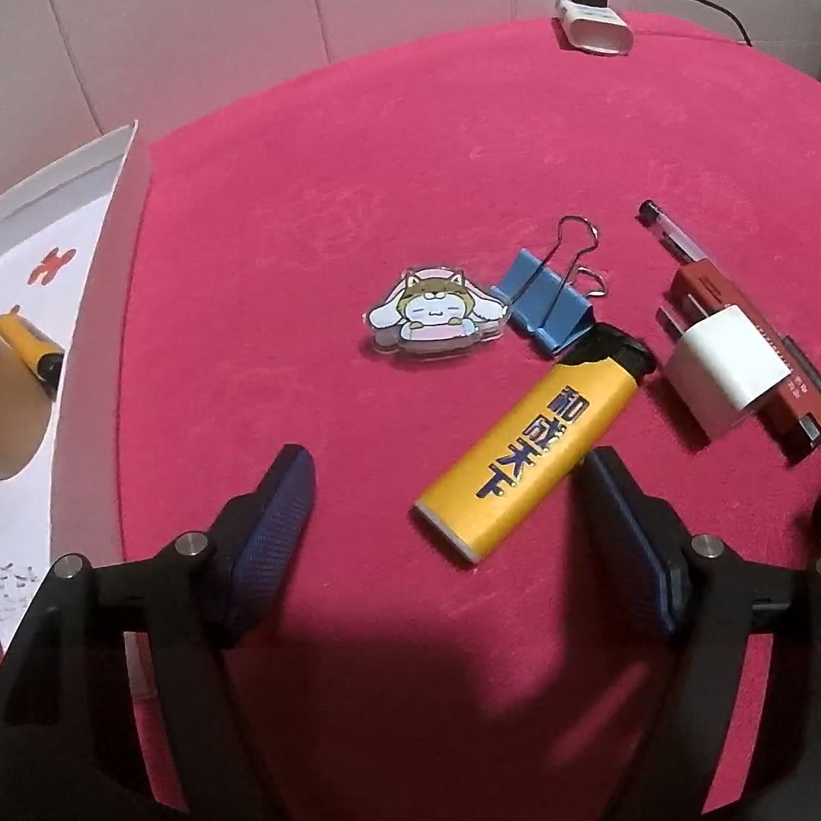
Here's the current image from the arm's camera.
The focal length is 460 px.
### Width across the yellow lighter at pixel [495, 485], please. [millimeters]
About 22 mm

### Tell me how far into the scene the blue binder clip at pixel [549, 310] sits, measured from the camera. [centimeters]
About 14.1 cm

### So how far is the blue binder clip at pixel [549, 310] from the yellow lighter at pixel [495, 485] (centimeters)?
About 6.0 cm

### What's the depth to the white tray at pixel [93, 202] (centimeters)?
About 22.9 cm

